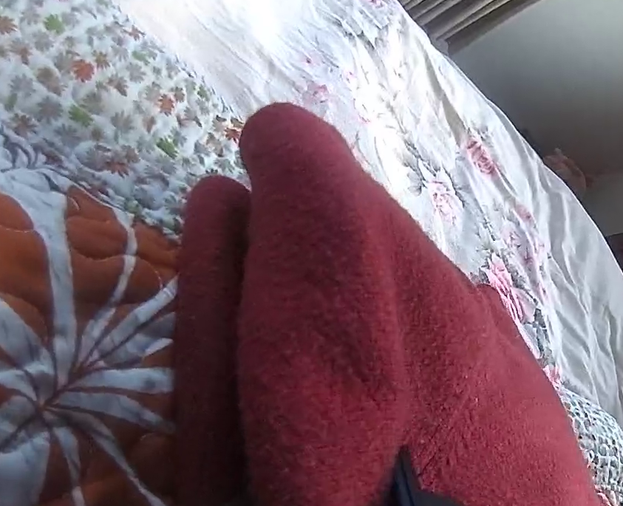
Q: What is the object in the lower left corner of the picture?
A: It is a quilted cloth with a large white starburst or flower pattern.
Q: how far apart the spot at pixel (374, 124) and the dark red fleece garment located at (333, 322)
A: ~60.0 centimeters
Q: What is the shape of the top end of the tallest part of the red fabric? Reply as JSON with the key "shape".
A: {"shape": "rounded"}
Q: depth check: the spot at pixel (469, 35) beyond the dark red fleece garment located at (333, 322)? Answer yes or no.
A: Yes.
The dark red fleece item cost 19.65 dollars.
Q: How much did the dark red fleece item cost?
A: 19.65 dollars
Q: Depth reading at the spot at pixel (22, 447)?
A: The spot at pixel (22, 447) sits about 9.0 centimeters away.
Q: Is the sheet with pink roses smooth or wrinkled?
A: wrinkled
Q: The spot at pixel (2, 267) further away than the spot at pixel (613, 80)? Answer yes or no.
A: No.
